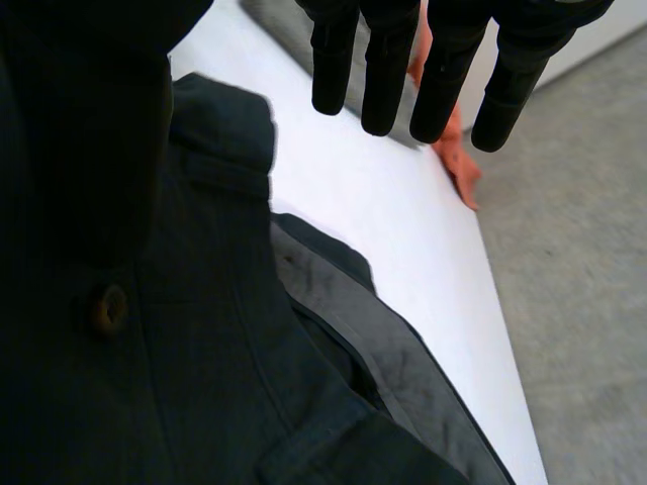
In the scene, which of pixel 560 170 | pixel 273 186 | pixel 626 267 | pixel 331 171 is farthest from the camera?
pixel 560 170

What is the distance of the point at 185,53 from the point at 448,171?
0.570 m

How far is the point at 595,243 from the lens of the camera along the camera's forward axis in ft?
2.031

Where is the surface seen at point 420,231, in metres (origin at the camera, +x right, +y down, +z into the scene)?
(0.134, -0.010, 0.535)

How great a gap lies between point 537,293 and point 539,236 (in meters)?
0.103

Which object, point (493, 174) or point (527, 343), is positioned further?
point (493, 174)

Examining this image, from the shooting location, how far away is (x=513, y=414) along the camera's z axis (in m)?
0.531

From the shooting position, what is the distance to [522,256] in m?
0.696

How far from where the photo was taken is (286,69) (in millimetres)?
442

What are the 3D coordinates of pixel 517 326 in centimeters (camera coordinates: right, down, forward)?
(32.3, 14.4, 65.0)

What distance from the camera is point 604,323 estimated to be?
0.566m

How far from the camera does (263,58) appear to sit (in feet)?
1.366

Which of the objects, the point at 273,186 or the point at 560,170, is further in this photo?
the point at 560,170

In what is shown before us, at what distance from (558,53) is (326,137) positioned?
1.945ft

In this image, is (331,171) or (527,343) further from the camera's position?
(527,343)

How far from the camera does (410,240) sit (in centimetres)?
49.9

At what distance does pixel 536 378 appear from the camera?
59.7 cm

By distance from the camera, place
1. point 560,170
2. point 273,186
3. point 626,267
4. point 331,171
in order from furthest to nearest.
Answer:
point 560,170, point 626,267, point 331,171, point 273,186

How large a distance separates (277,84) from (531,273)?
525mm

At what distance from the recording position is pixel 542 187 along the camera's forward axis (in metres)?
0.725

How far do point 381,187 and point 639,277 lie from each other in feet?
1.311

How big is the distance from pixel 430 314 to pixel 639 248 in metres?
0.367

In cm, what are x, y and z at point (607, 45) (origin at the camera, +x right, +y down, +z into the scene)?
(53.7, -36.2, 73.9)
